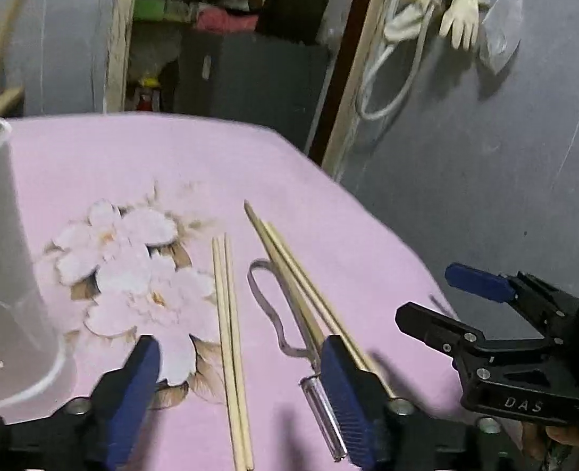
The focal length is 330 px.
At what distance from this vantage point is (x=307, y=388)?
172 millimetres

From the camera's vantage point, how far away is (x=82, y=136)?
0.330 m

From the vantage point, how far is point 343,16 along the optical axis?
3.476 feet

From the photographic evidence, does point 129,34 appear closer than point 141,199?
No

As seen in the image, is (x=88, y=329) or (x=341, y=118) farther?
(x=341, y=118)

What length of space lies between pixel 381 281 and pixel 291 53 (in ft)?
3.752

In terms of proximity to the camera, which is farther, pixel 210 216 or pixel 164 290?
pixel 210 216

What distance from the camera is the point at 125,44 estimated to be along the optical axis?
1.934 ft

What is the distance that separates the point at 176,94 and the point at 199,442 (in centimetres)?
159.8

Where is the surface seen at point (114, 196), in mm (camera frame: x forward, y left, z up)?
(260, 154, 37)

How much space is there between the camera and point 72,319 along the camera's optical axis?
0.154 meters

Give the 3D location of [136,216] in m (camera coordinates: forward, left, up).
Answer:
(0.247, 0.124, 0.017)

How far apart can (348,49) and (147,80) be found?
49.19 inches

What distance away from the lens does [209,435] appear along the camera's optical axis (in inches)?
5.18

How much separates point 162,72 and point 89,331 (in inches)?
72.14

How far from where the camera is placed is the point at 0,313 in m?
0.075

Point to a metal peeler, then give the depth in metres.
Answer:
(289,325), 0.207 metres

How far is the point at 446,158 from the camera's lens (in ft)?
2.752
